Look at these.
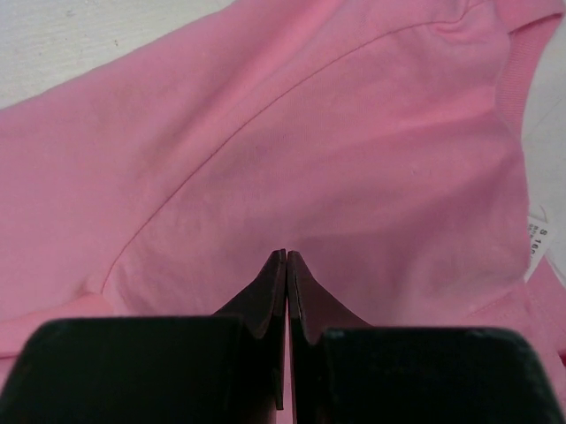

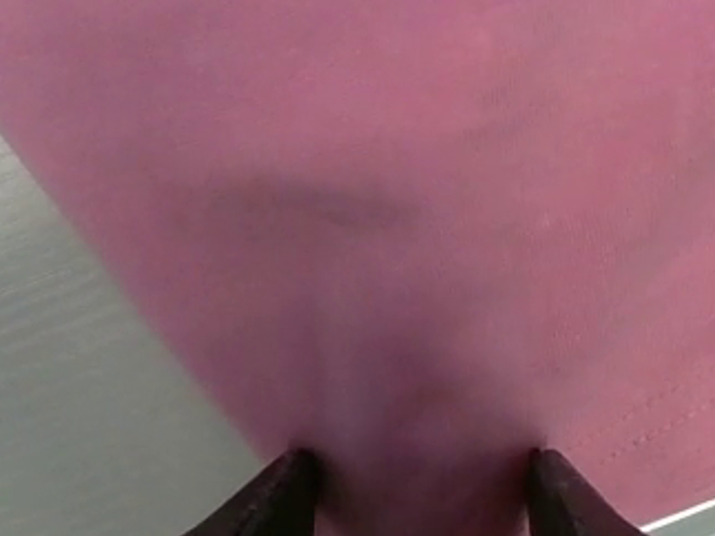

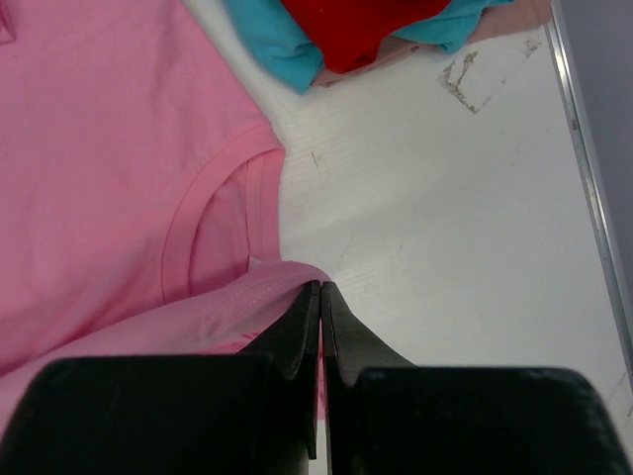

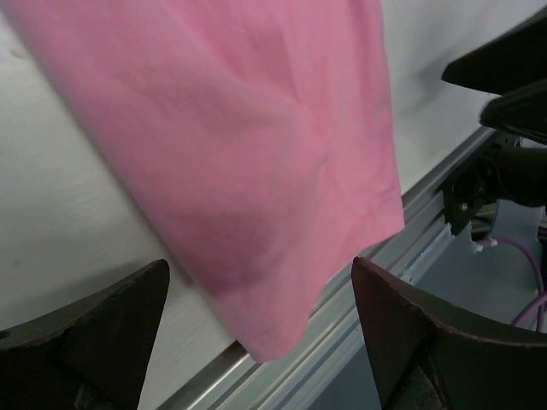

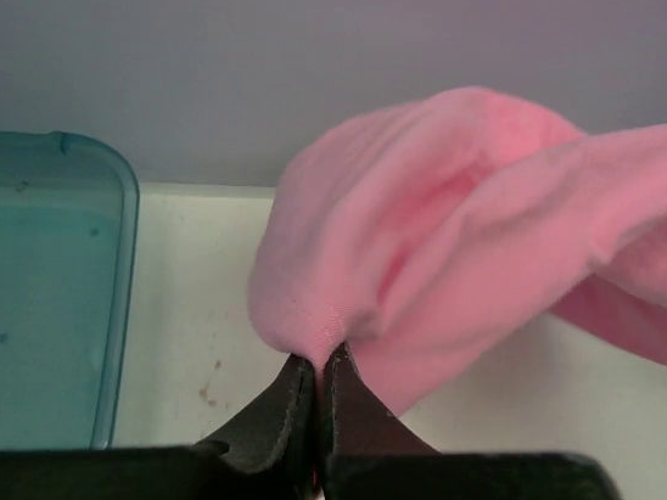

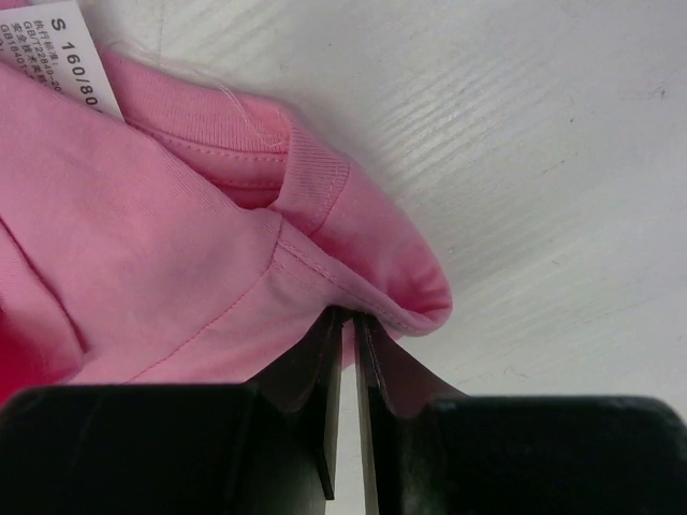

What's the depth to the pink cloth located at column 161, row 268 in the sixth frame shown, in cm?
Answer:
Roughly 13.3 cm
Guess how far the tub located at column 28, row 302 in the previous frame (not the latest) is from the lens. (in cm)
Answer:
Roughly 47.7 cm
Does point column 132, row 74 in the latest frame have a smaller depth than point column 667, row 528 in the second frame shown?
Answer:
Yes
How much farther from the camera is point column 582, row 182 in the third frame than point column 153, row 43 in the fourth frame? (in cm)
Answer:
20.5 cm
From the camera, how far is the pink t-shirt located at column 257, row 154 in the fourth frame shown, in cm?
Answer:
Roughly 17.9 cm
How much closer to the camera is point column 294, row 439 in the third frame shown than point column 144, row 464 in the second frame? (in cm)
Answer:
8.9 cm
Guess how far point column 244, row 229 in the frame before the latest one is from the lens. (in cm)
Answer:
Roughly 56.1 cm
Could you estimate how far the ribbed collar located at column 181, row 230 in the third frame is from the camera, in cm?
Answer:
Roughly 27.5 cm
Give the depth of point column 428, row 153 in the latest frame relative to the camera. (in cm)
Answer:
Roughly 12.5 cm
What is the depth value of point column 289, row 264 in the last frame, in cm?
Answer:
Roughly 13.2 cm
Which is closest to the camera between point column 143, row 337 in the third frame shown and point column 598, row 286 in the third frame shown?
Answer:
Point column 143, row 337 in the third frame shown
